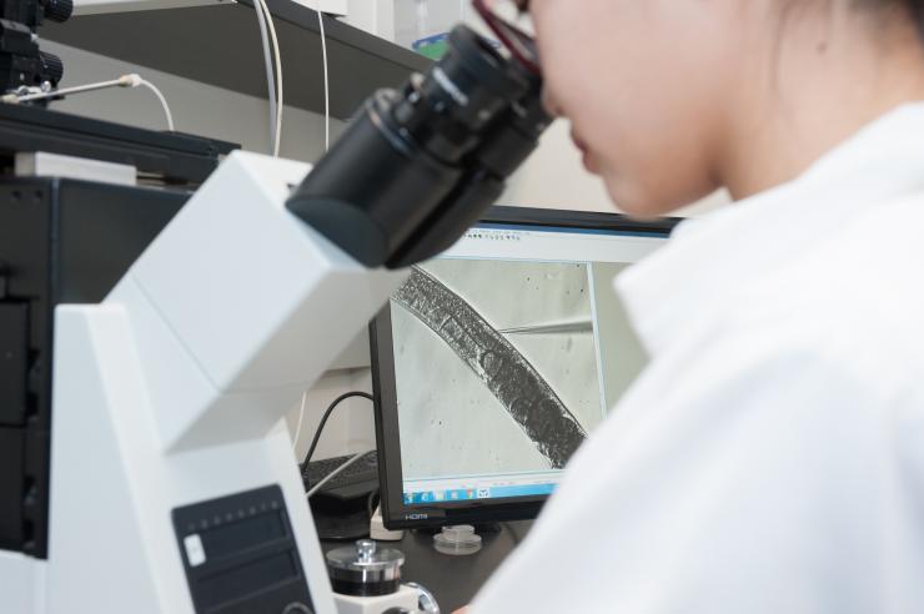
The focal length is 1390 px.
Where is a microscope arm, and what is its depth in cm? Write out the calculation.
Location: (242, 307)
Edge pixels: (180, 449), (302, 165)
Apparent size = sqrt((302 - 180)**2 + (449 - 165)**2) = 309 px
Real size ~ 19.8 cm
Distance from the camera = focal length * real size / apparent size = 1390 * 19.8 / 309 = 89.1 cm
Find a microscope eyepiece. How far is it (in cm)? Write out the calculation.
Location: (425, 156)
Edge pixels: (330, 238), (525, 71)
Apparent size = sqrt((525 - 330)**2 + (238 - 71)**2) = 257 px
Real size ~ 15.9 cm
Distance from the camera = focal length * real size / apparent size = 1390 * 15.9 / 257 = 86.0 cm
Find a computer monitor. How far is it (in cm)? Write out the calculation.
Location: (502, 362)
Edge pixels: (397, 527), (597, 215)
Apparent size = sqrt((597 - 397)**2 + (527 - 215)**2) = 371 px
Real size ~ 35.3 cm
Distance from the camera = focal length * real size / apparent size = 1390 * 35.3 / 371 = 132.3 cm
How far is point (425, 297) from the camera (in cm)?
130.9
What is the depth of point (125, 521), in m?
0.874
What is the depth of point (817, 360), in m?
0.693
